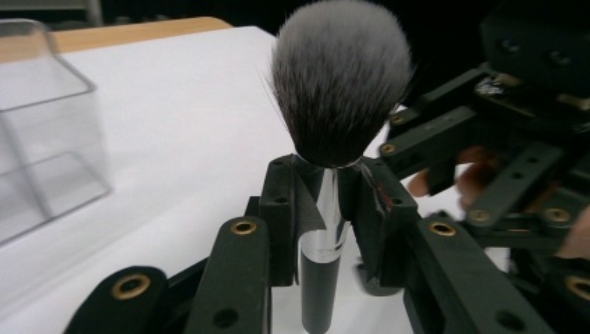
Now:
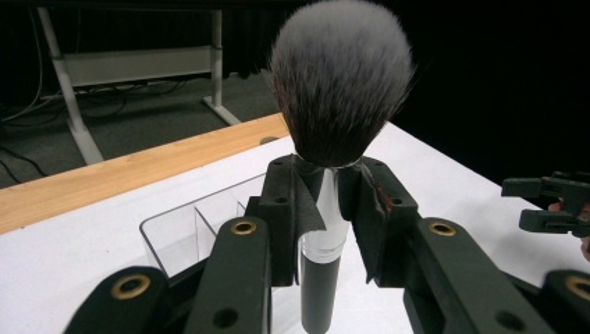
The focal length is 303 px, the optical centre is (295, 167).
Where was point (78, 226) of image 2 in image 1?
out of view
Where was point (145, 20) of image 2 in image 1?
out of view
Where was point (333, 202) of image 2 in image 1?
moved
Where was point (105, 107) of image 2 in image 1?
out of view
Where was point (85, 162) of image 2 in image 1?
out of view
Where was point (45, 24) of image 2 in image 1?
out of view
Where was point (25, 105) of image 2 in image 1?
out of view
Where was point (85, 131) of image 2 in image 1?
out of view
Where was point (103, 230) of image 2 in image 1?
out of view
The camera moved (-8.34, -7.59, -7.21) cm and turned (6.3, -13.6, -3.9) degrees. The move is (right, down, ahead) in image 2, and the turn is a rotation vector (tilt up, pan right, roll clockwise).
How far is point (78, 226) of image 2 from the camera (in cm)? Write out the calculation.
Match in image 1: out of view, so can't triangulate
Depth by eye ≈ 31.9 cm
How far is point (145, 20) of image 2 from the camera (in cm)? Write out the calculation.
Match in image 1: out of view, so can't triangulate
Depth by eye ≈ 165.4 cm
